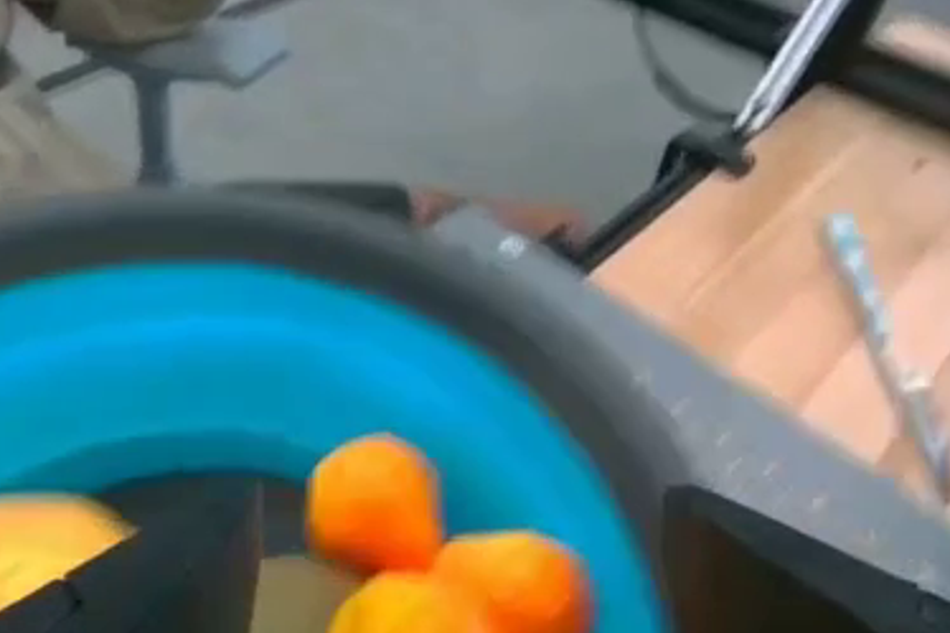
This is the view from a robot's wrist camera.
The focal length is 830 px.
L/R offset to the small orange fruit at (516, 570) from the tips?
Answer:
Probably 11 millimeters right.
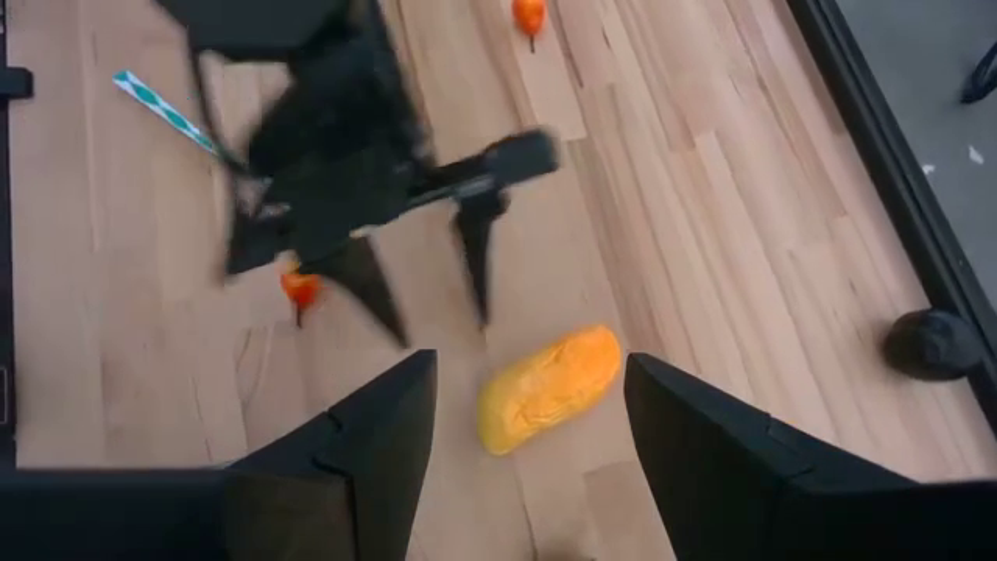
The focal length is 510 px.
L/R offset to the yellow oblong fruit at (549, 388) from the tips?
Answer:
Probably 26 millimeters right.
